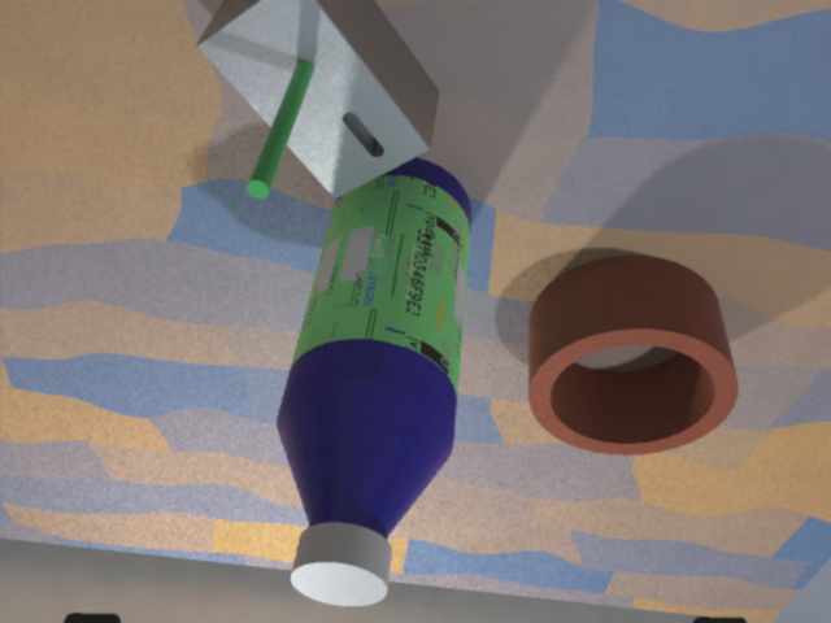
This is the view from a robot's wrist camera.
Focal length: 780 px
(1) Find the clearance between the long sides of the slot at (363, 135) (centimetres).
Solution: 0.6cm
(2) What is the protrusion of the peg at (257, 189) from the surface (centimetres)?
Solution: 6.9cm
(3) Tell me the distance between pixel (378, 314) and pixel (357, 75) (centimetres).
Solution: 8.3cm
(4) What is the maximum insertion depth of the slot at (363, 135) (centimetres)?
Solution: 1.1cm
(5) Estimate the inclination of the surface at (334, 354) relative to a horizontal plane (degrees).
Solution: 90°
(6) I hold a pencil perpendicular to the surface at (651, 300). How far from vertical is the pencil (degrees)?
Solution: 90°
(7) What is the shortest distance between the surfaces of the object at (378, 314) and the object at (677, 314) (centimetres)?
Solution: 5.1cm
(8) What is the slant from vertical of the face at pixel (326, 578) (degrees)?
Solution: 90°
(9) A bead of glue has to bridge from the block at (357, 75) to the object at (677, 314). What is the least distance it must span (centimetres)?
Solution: 11.4cm
